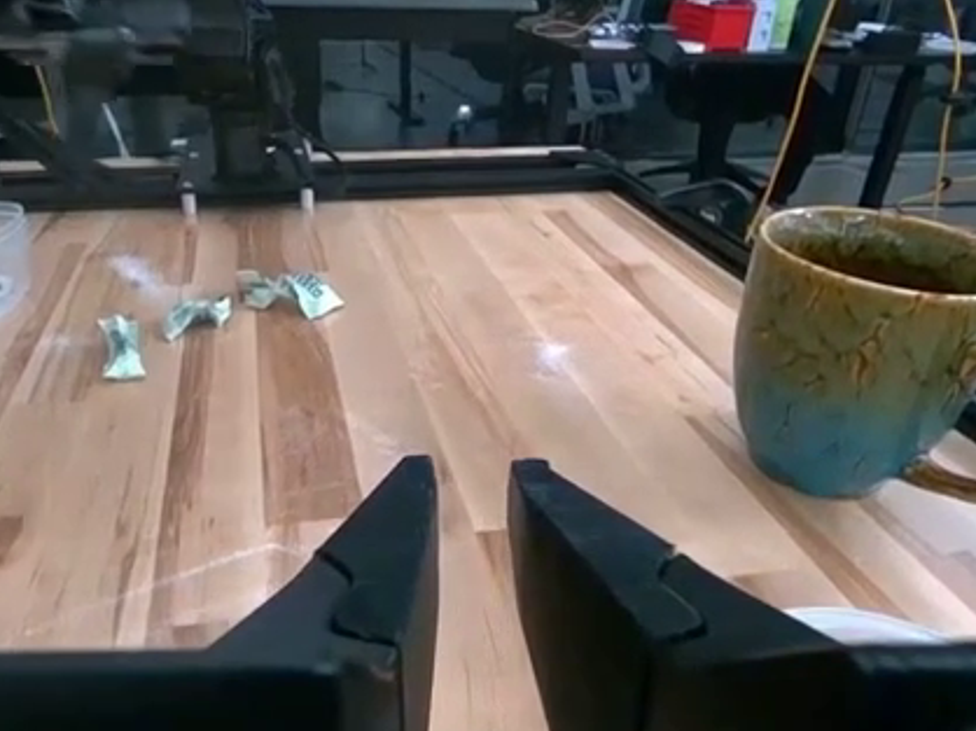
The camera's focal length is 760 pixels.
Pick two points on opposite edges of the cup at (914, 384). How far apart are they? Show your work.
Physical size ≈ 12.0 cm
Edge pixels: (910, 481), (922, 220)
Size in pixels = sqrt((922 - 910)^2 + (481 - 220)^2) = 261 px
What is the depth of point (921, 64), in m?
2.548
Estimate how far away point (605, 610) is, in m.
0.069
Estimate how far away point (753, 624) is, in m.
0.061
